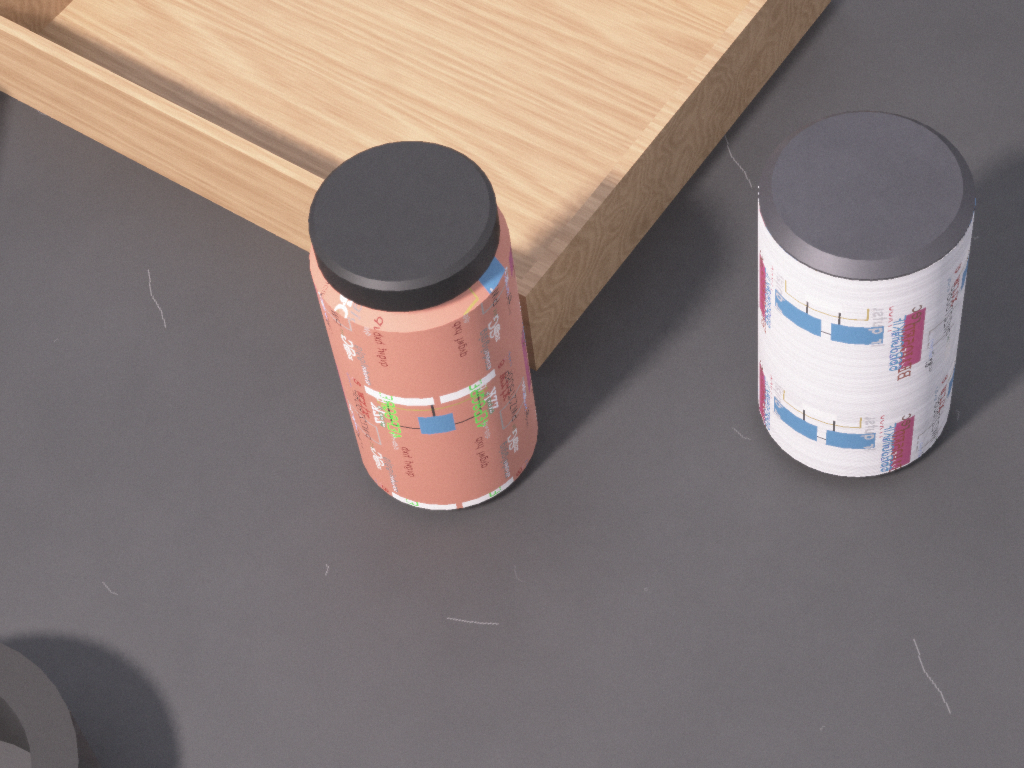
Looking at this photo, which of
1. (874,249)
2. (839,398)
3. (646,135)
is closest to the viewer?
(874,249)

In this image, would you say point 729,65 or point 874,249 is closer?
point 874,249

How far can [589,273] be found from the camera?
817mm

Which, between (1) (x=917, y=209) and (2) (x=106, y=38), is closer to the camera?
(1) (x=917, y=209)

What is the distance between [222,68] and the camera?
0.907 m

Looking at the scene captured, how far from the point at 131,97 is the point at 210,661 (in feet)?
0.724

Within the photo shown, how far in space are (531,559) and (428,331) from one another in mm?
114

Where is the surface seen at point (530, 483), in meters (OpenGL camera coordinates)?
(0.006, -0.035, -0.790)

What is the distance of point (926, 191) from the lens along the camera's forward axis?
0.692 m

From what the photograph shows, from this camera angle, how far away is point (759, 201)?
700mm

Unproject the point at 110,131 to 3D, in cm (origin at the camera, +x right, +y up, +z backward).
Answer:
(-15.5, 9.8, -88.1)

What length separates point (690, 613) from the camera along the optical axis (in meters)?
0.756

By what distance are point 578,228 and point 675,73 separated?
0.394ft

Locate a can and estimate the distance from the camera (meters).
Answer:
(861,290), 0.685 meters

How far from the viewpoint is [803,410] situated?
0.751 meters

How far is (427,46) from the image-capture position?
2.964ft

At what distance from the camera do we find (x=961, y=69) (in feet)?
2.874

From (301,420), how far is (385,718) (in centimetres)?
12.3
